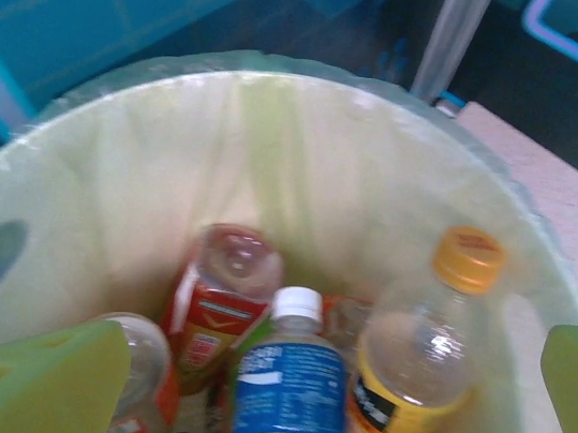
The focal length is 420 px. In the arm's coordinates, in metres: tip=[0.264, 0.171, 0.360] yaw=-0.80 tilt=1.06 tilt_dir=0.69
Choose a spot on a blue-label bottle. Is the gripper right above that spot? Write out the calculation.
Blue-label bottle: at (291, 390)
Where the gripper would land: (293, 411)
Gap right in the image: about -0.002 m
Gap up in the image: about 0.010 m
Image right, in the arm's axes = (cos(yaw), sin(yaw)) = (cos(-0.80), sin(-0.80)) = (0.697, -0.717)
Image up, in the arm's axes = (-sin(yaw), cos(yaw)) = (0.717, 0.697)
Move = gap right * image right + gap up * image up = -0.002 * (0.697, -0.717) + 0.010 * (0.717, 0.697) = (0.006, 0.008) m
Target = tip + move = (0.264, 0.171) + (0.006, 0.008) = (0.270, 0.179) m
Length of the move = sqrt(0.006^2 + 0.008^2) = 0.010 m
Lined up (within 0.02 m)? 0.010 < 0.02, so yes
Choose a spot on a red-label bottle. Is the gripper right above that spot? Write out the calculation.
Red-label bottle: at (216, 304)
Where the gripper would land: (293, 411)
Gap right in the image: about -0.054 m
Gap up in the image: about 0.068 m
Image right, in the arm's axes = (cos(yaw), sin(yaw)) = (cos(-0.80), sin(-0.80)) = (0.697, -0.717)
Image up, in the arm's axes = (-sin(yaw), cos(yaw)) = (0.717, 0.697)
Move = gap right * image right + gap up * image up = -0.054 * (0.697, -0.717) + 0.068 * (0.717, 0.697) = (0.011, 0.086) m
Target = tip + move = (0.264, 0.171) + (0.011, 0.086) = (0.275, 0.257) m
Length of the move = sqrt(0.011^2 + 0.086^2) = 0.087 m
Lined up (within 0.02 m)? 0.087 >= 0.02, so no
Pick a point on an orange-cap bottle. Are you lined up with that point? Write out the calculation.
Orange-cap bottle: at (419, 353)
Where the gripper would land: (293, 411)
Gap right in the image: about 0.061 m
Gap up in the image: about 0.026 m
Image right, in the arm's axes = (cos(yaw), sin(yaw)) = (cos(-0.80), sin(-0.80)) = (0.697, -0.717)
Image up, in the arm's axes = (-sin(yaw), cos(yaw)) = (0.717, 0.697)
Move = gap right * image right + gap up * image up = 0.061 * (0.697, -0.717) + 0.026 * (0.717, 0.697) = (0.061, -0.026) m
Target = tip + move = (0.264, 0.171) + (0.061, -0.026) = (0.325, 0.145) m
Length of the move = sqrt(0.061^2 + (-0.026)^2) = 0.066 m
Lined up (within 0.02 m)? 0.066 >= 0.02, so no
